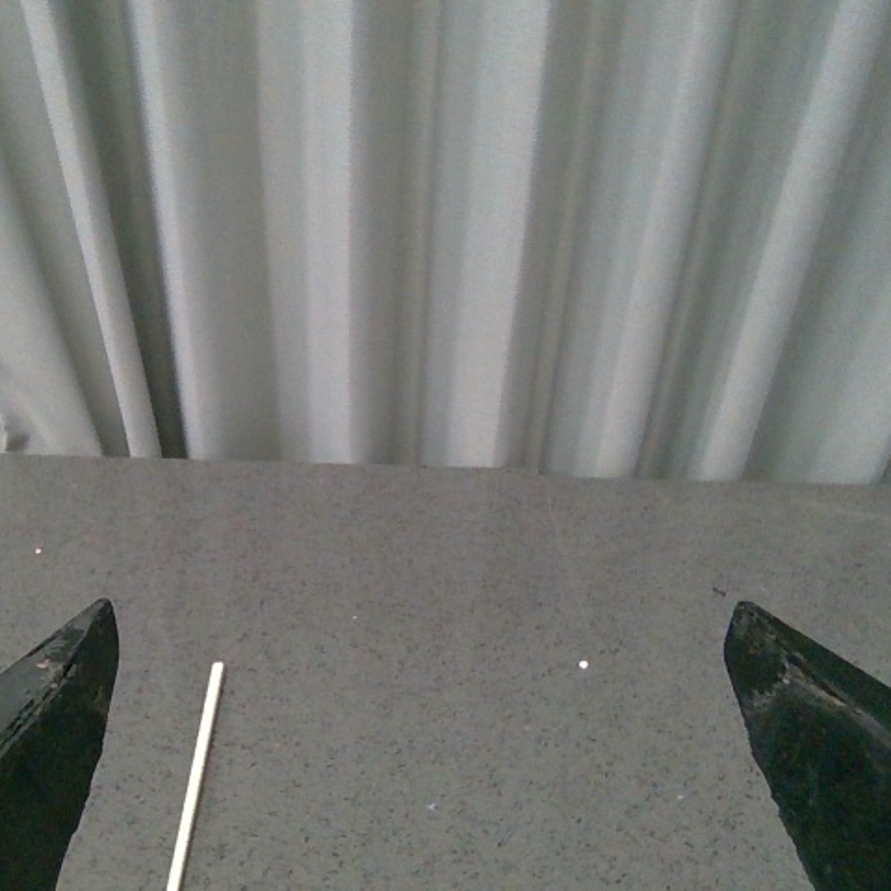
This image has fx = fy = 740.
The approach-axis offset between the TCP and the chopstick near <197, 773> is 19 centimetres.
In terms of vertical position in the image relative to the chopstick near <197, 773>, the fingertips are further up.
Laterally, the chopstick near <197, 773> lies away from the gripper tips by 9 centimetres left.
